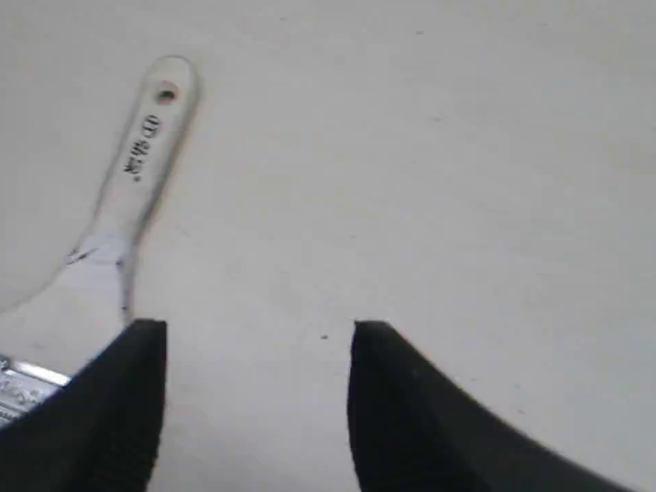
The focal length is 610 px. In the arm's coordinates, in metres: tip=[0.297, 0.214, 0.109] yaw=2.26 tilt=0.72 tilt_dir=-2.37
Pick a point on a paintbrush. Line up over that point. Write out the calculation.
Paintbrush: pixel (110, 225)
Where the gripper would land: (275, 409)
Error right in the image ≈ -0.078 m
Error up in the image ≈ 0.083 m
Image right, in the arm's axes = (cos(yaw), sin(yaw)) = (cos(2.26), sin(2.26)) = (-0.636, 0.772)
Image up, in the arm's axes = (-sin(yaw), cos(yaw)) = (-0.772, -0.636)
Move = error right × image right + error up × image up = -0.078 × (-0.636, 0.772) + 0.083 × (-0.772, -0.636) = (-0.014, -0.113) m
Target = tip + move = (0.297, 0.214) + (-0.014, -0.113) = (0.283, 0.101) m
Length of the move = √((-0.014)² + (-0.113)²) = 0.114 m
Lined up already (within 0.02 m)? 0.114 ≥ 0.02, so no
